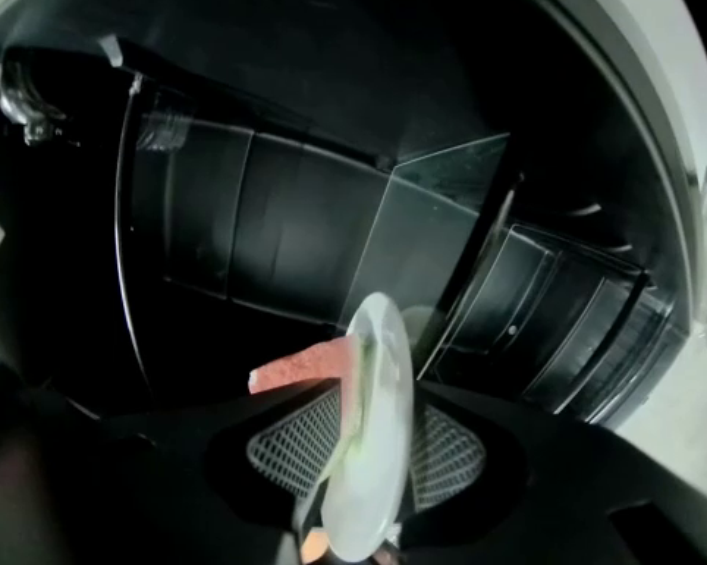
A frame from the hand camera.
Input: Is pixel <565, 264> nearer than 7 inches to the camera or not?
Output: no
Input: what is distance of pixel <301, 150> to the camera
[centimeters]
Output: Somewhere near 27.3 centimeters.
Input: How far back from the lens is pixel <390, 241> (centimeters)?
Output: Pixel <390, 241> sits about 34.0 centimeters away.
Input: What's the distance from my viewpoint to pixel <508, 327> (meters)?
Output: Looks like 0.448 meters.
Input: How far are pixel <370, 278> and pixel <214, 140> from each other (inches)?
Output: About 12.4 inches, straight-line.
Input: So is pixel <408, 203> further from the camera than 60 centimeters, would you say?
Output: no
